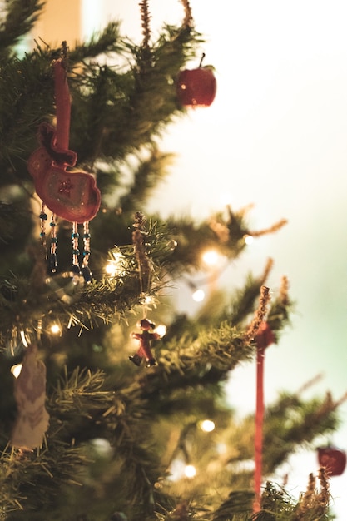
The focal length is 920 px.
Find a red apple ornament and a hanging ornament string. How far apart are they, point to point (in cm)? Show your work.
Red apple ornament: pixel (196, 86), depth ≈ 80.6 cm
Hanging ornament string: pixel (259, 426), depth ≈ 81.1 cm
Offset in the image plane ≈ 30.2 cm
Depth offset = 81.1 − 80.6 = 0.5 cm
Total distance = √(offset in the image plane² + depth offset²) = √(30.2² + 0.5²) = 30.2 cm
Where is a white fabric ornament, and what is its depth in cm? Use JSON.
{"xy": [30, 403], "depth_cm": 67.7}
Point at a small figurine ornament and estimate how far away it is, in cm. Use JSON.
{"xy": [145, 343], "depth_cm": 74.2}
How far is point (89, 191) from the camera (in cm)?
68.3
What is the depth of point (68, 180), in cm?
68.2
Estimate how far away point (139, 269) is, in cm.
65.5
